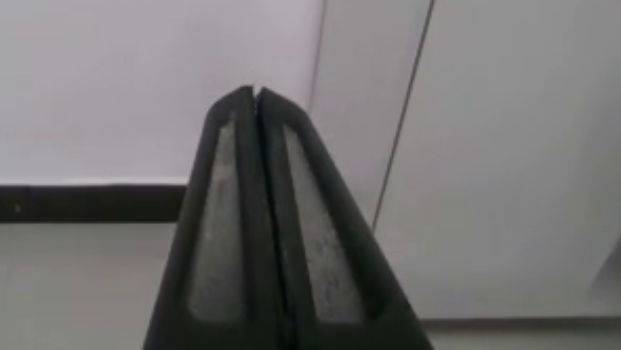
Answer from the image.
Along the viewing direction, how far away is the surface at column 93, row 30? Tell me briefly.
The distance between the lens and the surface at column 93, row 30 is 27.4 in.
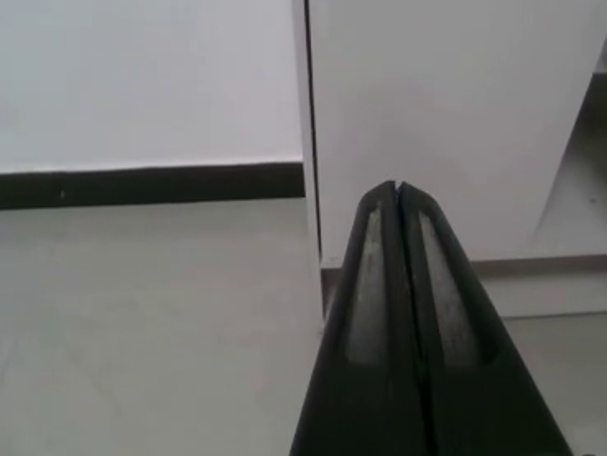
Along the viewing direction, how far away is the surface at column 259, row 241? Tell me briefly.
The distance between the lens and the surface at column 259, row 241 is 29.3 in.
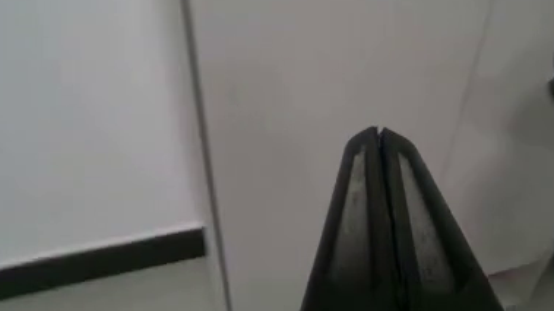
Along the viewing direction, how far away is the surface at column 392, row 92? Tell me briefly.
The distance between the lens and the surface at column 392, row 92 is 15.3 in.
